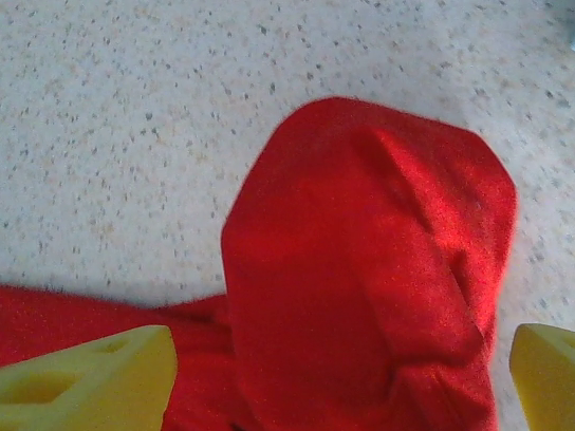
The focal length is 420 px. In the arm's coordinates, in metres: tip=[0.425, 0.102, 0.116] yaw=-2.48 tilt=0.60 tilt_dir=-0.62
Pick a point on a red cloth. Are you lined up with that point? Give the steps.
Red cloth: at (368, 235)
Where the gripper would land if lowered straight down: (367, 310)
Error right in the image ~ 0.001 m
Error up in the image ~ 0.026 m
Image right, in the arm's axes = (cos(yaw), sin(yaw)) = (cos(-2.48), sin(-2.48)) = (-0.789, -0.614)
Image up, in the arm's axes = (-sin(yaw), cos(yaw)) = (0.614, -0.789)
Move = error right * image right + error up * image up = 0.001 * (-0.789, -0.614) + 0.026 * (0.614, -0.789) = (0.015, -0.021) m
New position = tip + move = (0.425, 0.102) + (0.015, -0.021) = (0.440, 0.081) m
Distance to move = sqrt(0.015**2 + (-0.021)**2) = 0.026 m
Lined up (within 0.02 m)? 0.026 >= 0.02, so no
